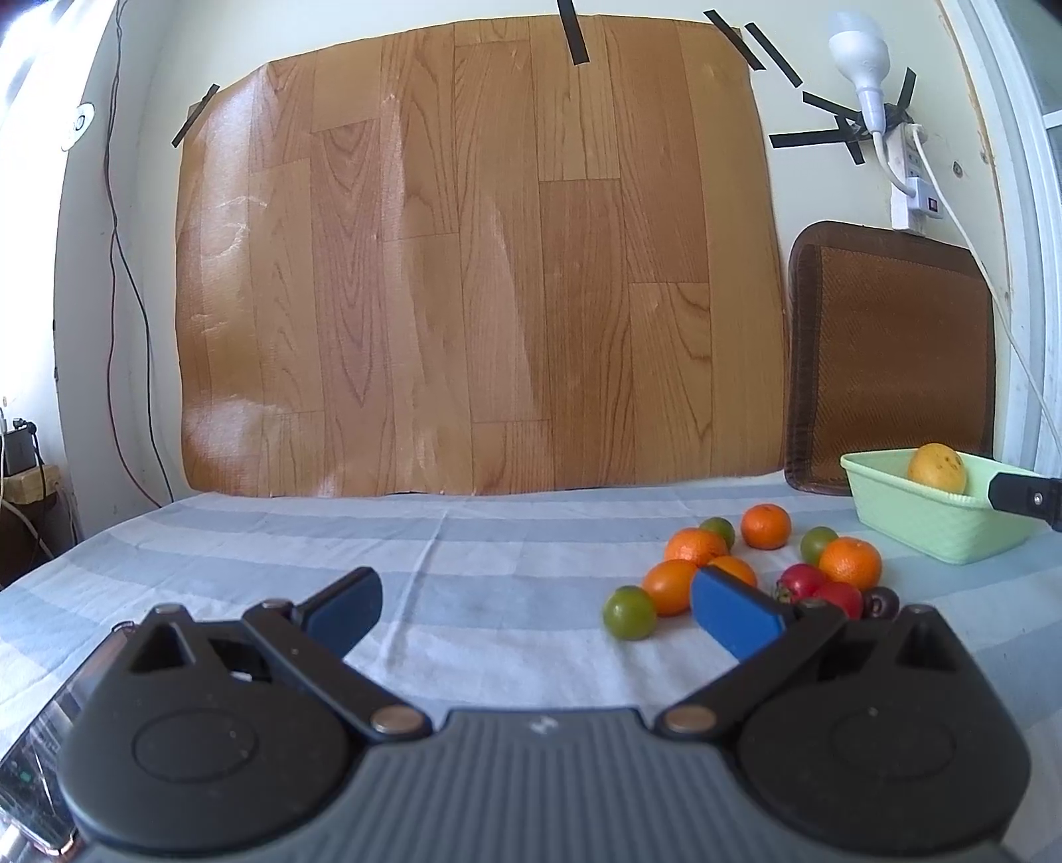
### How wide is the green fruit near (628, 615), for grasping purposes? [centimetres]
2.6

### please estimate depth for the green fruit near (628, 615)
[centimetres]
23.2

### Depth to the wood-pattern board, please. [centimetres]
50.3

